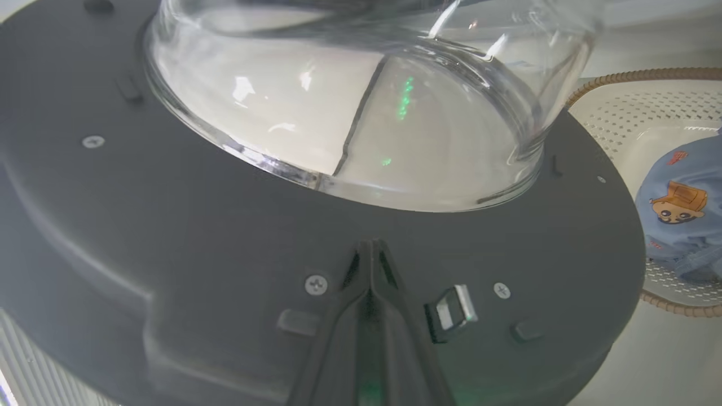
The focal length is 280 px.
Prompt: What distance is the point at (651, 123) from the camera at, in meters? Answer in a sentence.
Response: The point at (651, 123) lies at roughly 0.390 meters from the camera.

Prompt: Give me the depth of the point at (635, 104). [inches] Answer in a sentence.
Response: Looking through the camera, the point at (635, 104) is about 14.8 inches away.

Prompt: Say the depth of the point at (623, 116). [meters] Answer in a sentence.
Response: The range from the camera to the point at (623, 116) is 0.391 meters.

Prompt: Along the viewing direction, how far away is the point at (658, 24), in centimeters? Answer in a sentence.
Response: In camera coordinates, the point at (658, 24) has a depth of 25.9 centimeters.

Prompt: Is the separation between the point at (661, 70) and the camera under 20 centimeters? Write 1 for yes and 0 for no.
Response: 0

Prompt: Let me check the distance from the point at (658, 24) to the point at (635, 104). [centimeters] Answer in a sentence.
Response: Taking depth into account, the point at (658, 24) and the point at (635, 104) are 15.3 centimeters apart.

